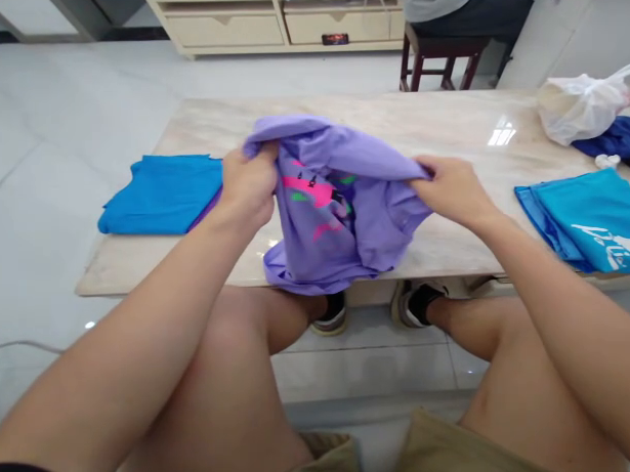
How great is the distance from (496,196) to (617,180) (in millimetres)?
224

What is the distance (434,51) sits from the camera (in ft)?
3.401

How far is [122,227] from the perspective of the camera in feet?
2.198

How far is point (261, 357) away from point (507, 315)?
0.948 ft

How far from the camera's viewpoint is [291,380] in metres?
0.923

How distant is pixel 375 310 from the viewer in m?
1.378

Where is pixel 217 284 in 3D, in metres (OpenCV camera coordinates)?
(-0.086, 0.057, 0.327)

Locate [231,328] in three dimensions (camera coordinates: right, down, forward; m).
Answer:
(-0.076, 0.117, 0.349)

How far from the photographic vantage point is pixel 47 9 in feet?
6.808

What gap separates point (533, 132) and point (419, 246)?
0.517 metres

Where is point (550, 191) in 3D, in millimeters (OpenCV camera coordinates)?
(459, -113, 541)

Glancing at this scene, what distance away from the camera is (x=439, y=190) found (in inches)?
12.97

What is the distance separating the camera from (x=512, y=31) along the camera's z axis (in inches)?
37.30

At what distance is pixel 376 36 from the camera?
63.84 inches

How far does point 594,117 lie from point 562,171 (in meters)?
0.159

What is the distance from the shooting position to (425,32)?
0.976 meters
